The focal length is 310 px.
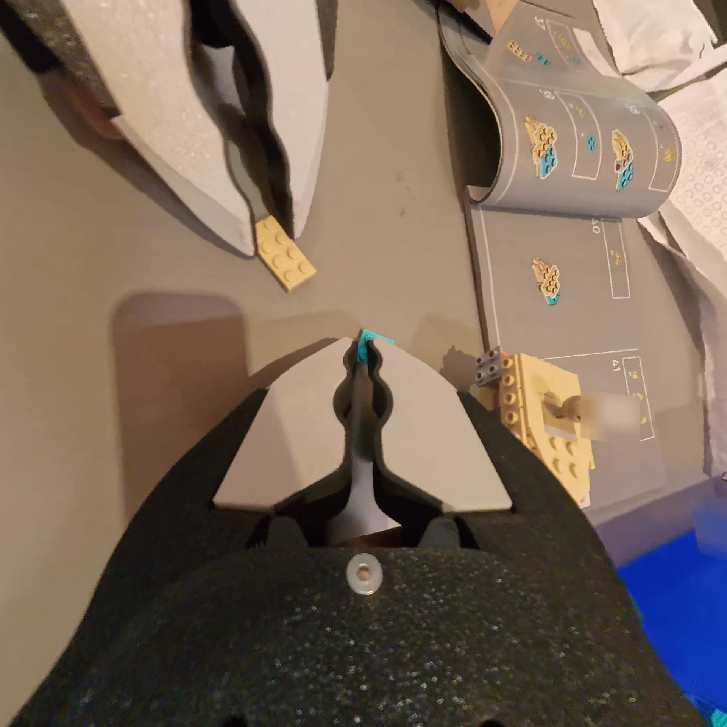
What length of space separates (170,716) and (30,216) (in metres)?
0.16

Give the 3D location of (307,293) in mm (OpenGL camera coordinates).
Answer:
(-27, 33, -145)

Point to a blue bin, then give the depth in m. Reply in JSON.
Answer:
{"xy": [676, 590], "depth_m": 0.159}

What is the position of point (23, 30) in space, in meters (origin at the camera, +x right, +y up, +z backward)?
(-0.089, 0.087, -0.080)

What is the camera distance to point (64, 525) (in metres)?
0.11

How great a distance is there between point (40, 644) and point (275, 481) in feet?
0.39

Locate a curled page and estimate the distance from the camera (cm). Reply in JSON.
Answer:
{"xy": [590, 130], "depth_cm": 16.2}

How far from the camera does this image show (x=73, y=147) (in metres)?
0.12

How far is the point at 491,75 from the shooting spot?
166 mm

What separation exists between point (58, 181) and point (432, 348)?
17.4 cm

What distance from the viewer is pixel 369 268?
15.7cm

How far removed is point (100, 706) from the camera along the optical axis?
37 millimetres

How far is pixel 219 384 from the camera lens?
130 mm

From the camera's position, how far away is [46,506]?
10.8 cm

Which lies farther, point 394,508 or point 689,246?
point 689,246

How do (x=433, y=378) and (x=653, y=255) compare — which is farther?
(x=653, y=255)

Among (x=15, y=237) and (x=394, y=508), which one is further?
(x=15, y=237)

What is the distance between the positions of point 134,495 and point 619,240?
0.31 m

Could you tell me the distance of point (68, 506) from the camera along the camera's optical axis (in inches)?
4.34
